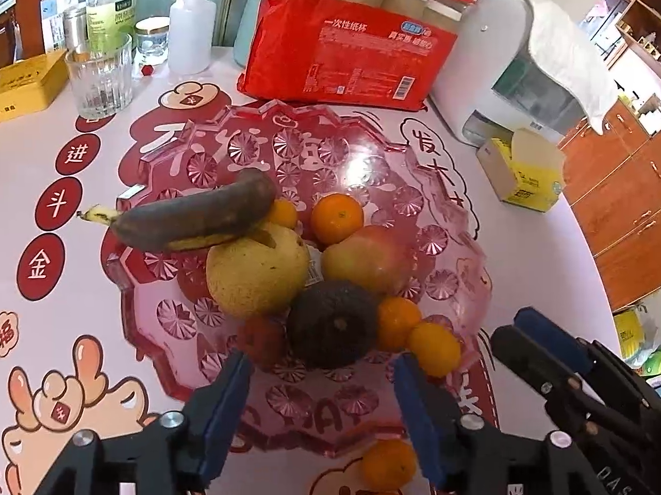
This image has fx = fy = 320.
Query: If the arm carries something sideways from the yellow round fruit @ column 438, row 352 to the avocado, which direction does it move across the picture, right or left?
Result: Left.
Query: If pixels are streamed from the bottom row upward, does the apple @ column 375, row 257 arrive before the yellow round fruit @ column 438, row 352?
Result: No.
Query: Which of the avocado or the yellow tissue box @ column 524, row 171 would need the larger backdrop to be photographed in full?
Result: The yellow tissue box.
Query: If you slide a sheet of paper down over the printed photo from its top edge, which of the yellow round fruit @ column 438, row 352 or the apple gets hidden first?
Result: The apple.
